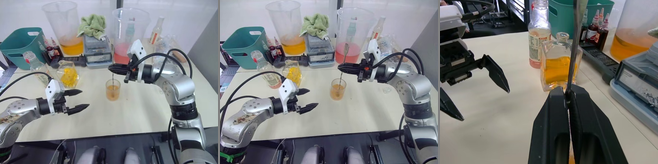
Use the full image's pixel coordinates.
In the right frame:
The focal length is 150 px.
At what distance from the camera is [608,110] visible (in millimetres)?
350

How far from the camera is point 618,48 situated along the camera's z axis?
501 millimetres

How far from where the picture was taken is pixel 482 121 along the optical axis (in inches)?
11.91

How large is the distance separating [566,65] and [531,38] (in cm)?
13.2

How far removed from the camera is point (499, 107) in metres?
0.332

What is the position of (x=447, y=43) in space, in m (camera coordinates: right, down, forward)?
(-0.137, -0.051, 0.195)

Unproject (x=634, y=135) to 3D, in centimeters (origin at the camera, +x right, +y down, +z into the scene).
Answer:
(17.9, 11.2, 30.0)

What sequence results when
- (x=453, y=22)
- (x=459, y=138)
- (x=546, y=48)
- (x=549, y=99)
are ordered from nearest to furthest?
(x=549, y=99) → (x=453, y=22) → (x=459, y=138) → (x=546, y=48)

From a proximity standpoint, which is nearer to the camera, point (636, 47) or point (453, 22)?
point (453, 22)

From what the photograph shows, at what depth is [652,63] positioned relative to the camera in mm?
337

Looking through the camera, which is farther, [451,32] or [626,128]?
[626,128]

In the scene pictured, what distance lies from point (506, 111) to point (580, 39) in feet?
1.252

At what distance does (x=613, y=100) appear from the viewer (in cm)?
36.9

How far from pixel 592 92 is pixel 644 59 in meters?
0.150

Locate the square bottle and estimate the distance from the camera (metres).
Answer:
[560,64], 0.341 metres

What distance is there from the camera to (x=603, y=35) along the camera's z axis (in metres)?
0.508

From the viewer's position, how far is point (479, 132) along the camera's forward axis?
0.928 ft
